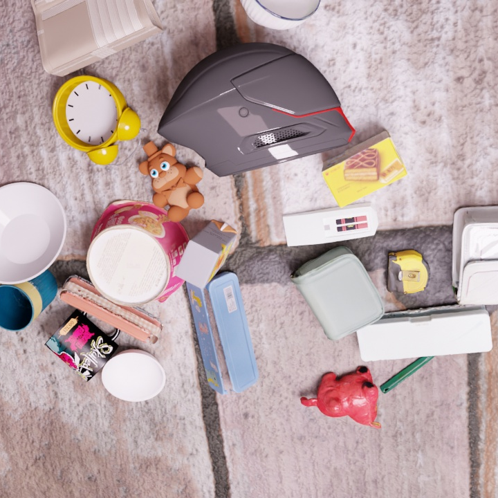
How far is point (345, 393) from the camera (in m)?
1.01
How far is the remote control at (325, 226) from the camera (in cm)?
98.2
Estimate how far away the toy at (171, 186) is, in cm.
98.7
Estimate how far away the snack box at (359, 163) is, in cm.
91.7
